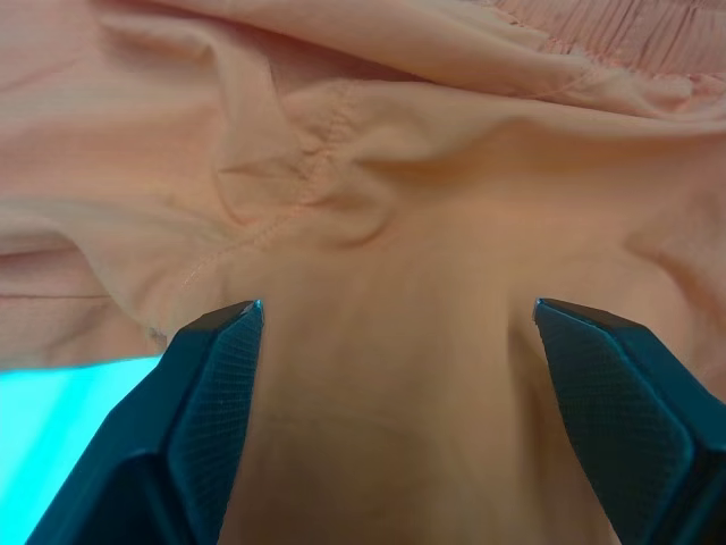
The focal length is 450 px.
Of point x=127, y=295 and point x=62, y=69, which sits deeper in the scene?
Point x=62, y=69, it's more distant.
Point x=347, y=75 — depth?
Depth: 11.6 cm.
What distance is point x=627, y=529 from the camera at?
That's 7.0 cm.
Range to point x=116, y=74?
12.2 cm, roughly.
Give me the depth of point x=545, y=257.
Point x=545, y=257 sits about 11.6 cm away.
